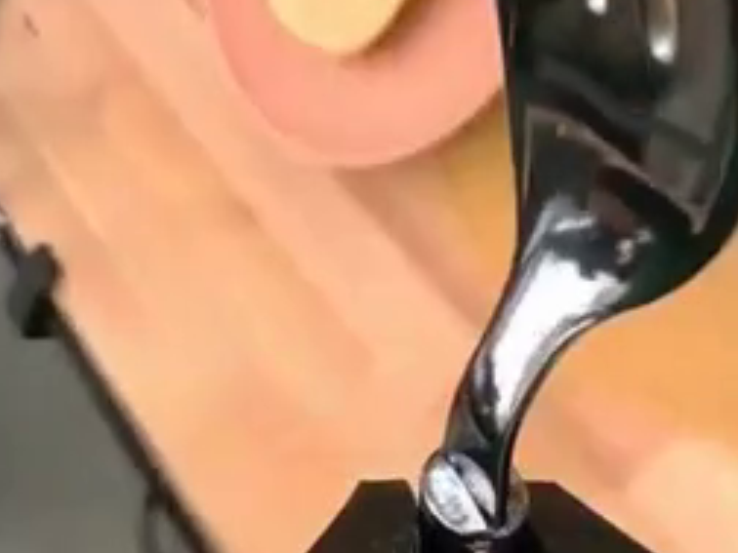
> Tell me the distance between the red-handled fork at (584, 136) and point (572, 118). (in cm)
I'd say 0.2cm.
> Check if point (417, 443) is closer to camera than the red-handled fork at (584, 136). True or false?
false
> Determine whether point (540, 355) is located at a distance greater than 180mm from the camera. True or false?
false
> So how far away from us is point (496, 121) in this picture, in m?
0.390m or so.
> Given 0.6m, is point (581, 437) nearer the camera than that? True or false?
true
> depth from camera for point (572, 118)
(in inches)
Roughly 3.9in.
